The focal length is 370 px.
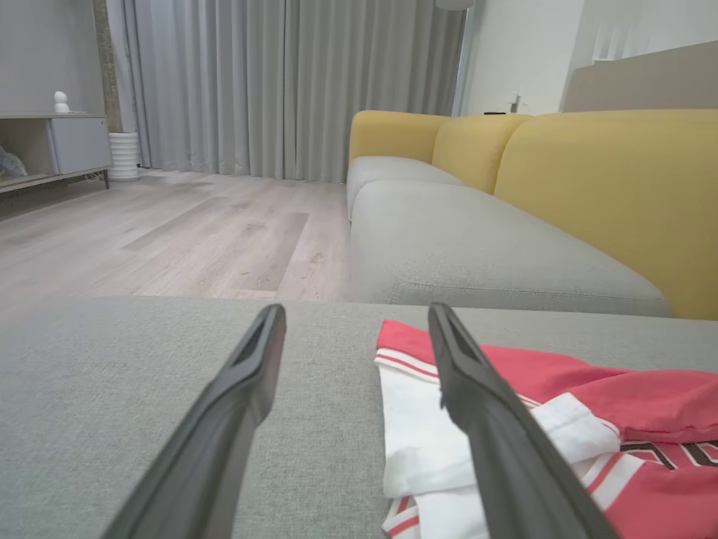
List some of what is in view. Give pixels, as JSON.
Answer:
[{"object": "garment", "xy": [624, 433]}]

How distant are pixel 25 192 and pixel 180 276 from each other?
187.5 centimetres

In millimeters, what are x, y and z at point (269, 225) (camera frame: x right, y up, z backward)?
(-495, 242, -2024)

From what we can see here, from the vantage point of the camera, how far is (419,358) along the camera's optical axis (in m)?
0.280

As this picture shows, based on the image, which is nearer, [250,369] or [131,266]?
[250,369]

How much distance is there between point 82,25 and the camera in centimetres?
256.5

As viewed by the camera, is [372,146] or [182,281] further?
[372,146]

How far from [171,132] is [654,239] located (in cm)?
373.8

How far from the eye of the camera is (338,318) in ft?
1.289

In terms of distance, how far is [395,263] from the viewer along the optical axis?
26.48 inches

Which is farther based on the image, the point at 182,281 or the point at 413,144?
the point at 413,144

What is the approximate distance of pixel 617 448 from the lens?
0.205m

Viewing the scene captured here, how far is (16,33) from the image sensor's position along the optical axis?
80.05 inches

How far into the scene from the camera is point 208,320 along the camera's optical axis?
37.3cm

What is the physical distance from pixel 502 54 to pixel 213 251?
7.146 ft

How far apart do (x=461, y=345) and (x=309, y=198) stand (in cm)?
276.0

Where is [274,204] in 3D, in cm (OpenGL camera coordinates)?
(-57.1, 43.8, -248.7)

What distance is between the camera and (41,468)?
0.644 ft
